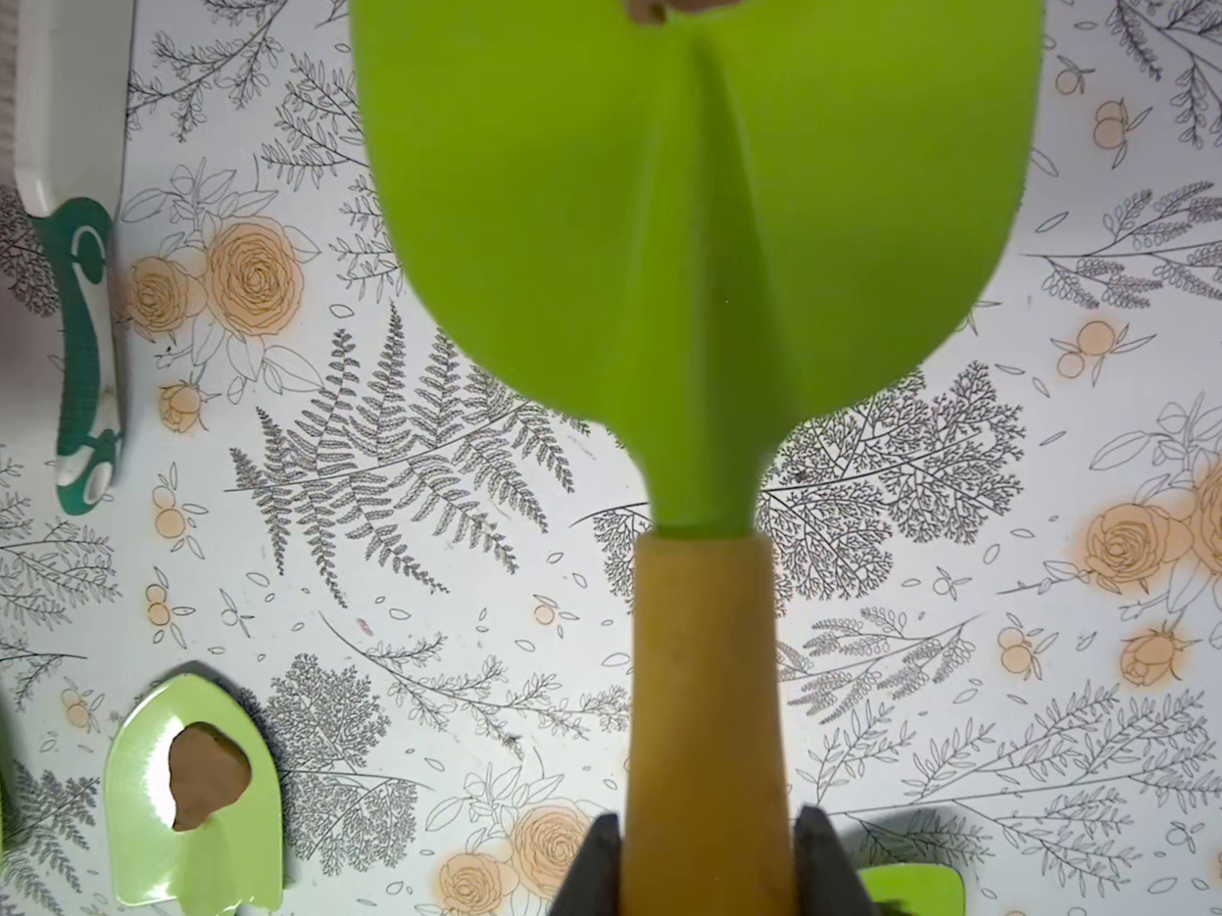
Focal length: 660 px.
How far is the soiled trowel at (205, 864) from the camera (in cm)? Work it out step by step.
Actual size ≈ 7.1 cm
Edge pixels: (111, 873), (281, 858)
Apparent size = sqrt((281 - 111)^2 + (873 - 858)^2) = 171 px
Distance = focal length * actual size / apparent size = 660 * 7.1 / 171 = 27.4 cm
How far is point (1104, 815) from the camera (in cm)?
23.9
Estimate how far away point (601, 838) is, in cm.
8.6
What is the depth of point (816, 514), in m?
0.236
